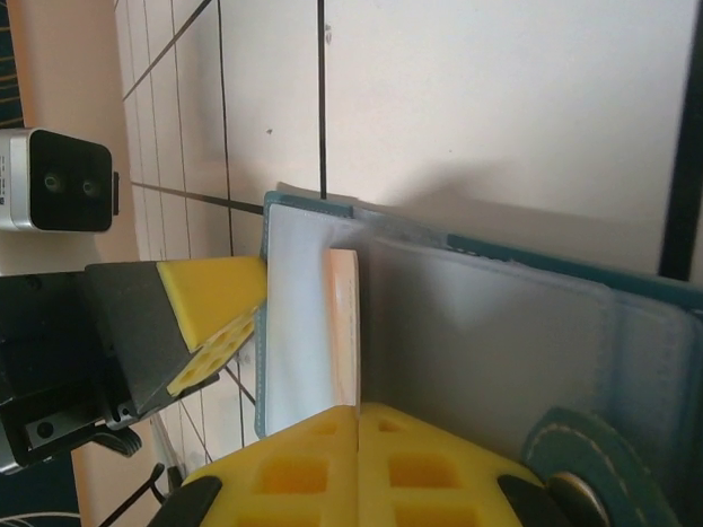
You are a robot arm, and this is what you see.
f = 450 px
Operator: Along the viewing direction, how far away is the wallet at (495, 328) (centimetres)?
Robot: 8.1 cm
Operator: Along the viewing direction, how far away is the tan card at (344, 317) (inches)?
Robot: 4.0 in
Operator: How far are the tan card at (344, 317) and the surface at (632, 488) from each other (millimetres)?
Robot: 62 mm
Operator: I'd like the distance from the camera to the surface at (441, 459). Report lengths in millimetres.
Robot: 70 mm
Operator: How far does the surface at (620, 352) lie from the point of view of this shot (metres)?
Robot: 0.062 m
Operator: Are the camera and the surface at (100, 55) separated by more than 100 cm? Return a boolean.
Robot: False
